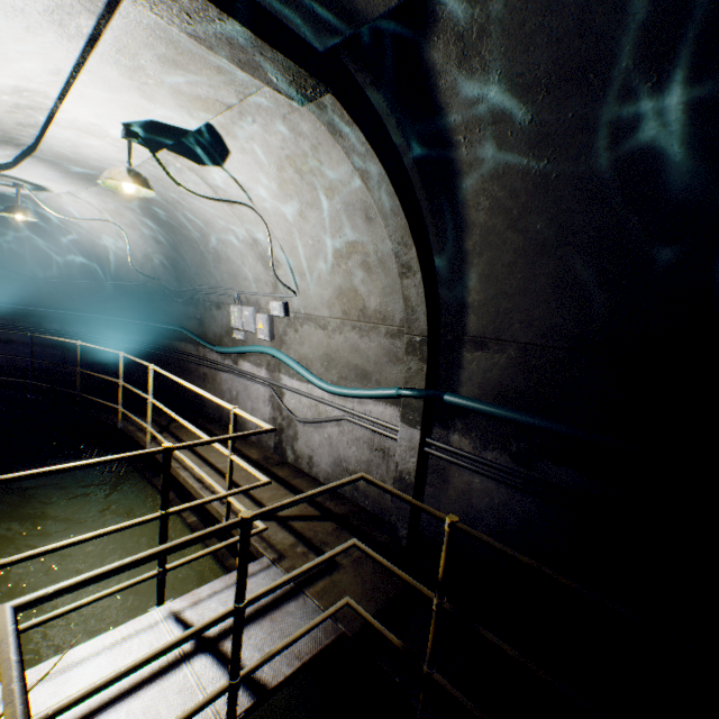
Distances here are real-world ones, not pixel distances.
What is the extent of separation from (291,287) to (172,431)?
11.1 ft

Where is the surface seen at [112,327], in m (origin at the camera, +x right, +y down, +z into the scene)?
(-5.69, -0.74, 8.30)

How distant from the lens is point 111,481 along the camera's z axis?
6.21m

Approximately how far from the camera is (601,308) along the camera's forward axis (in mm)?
2521

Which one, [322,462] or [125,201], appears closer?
[322,462]

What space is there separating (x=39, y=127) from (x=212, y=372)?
13.9ft

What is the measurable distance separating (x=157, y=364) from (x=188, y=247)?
304 cm

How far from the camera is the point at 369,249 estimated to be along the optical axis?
12.0 feet

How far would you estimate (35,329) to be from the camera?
845 centimetres

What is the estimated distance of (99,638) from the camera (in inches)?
95.3

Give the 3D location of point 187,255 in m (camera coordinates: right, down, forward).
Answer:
(-3.10, -1.87, 6.45)

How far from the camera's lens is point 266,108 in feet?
9.09

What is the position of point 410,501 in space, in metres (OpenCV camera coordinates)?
(0.32, 0.88, 2.22)

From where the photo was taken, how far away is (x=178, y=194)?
4922 mm

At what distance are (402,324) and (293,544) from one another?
2488 mm

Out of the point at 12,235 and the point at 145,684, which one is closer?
the point at 145,684

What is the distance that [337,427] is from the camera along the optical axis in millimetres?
4699

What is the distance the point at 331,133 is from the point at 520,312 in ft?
6.43

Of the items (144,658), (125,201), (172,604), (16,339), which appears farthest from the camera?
(16,339)

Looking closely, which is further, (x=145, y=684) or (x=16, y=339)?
(x=16, y=339)

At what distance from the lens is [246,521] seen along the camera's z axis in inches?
72.2

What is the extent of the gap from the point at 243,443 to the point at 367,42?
545cm

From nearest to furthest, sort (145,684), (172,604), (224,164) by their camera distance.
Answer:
(145,684) → (172,604) → (224,164)
